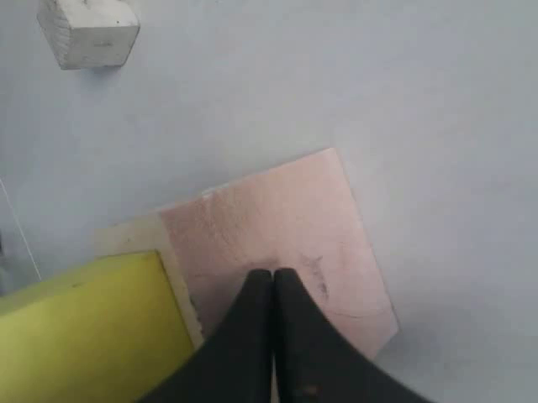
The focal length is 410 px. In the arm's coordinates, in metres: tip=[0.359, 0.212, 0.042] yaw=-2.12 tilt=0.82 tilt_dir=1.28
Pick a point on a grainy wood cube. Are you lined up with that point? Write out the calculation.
Grainy wood cube: pixel (90, 34)
Spot straight below the gripper: (385, 219)
Error right in the image ~ -0.182 m
Error up in the image ~ 0.040 m
Image right, in the arm's axes = (cos(yaw), sin(yaw)) = (cos(-2.12), sin(-2.12)) = (-0.522, -0.853)
Image up, in the arm's axes = (-sin(yaw), cos(yaw)) = (0.853, -0.522)
Move = error right * image right + error up * image up = -0.182 * (-0.522, -0.853) + 0.040 * (0.853, -0.522) = (0.129, 0.134) m
New position = tip + move = (0.359, 0.212) + (0.129, 0.134) = (0.488, 0.346) m
Distance to move = sqrt(0.129**2 + 0.134**2) = 0.186 m
Lined up (within 0.02 m)? 0.186 >= 0.02, so no
